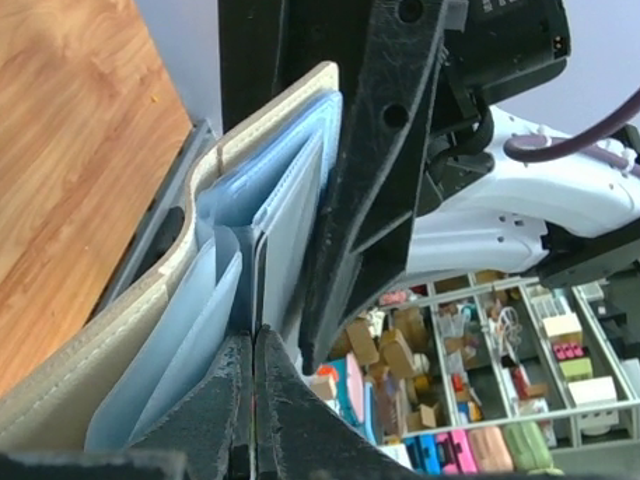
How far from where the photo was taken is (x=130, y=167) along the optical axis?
0.537 metres

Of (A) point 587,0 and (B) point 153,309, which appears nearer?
(B) point 153,309

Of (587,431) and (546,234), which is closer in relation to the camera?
(546,234)

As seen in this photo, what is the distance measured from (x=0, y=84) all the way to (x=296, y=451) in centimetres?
39.7

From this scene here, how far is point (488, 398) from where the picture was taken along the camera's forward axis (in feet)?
15.386

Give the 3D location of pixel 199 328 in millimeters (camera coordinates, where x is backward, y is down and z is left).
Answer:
(-111, 17, 23)

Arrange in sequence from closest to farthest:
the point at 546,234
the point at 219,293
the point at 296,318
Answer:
1. the point at 219,293
2. the point at 296,318
3. the point at 546,234

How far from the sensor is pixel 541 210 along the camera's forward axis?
447 mm

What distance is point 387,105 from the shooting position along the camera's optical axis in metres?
0.190

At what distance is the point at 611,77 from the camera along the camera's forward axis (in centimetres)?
73.2

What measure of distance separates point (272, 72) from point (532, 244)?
36.3cm

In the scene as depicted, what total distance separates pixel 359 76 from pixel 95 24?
0.439m

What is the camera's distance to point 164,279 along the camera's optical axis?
0.100 m

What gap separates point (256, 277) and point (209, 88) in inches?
26.00

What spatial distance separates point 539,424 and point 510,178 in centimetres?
449.2

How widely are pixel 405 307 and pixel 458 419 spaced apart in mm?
1079

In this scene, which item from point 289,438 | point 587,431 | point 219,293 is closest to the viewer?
point 289,438

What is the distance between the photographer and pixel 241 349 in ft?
0.401

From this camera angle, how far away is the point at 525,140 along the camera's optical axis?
396 mm

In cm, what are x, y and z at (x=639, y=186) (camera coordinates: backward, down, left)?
(-47.4, -3.9, -23.5)

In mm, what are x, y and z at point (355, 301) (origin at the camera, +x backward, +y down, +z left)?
(-208, 21, -11)

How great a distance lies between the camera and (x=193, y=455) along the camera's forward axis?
2.85 inches

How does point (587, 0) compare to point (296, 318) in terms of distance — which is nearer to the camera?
point (296, 318)
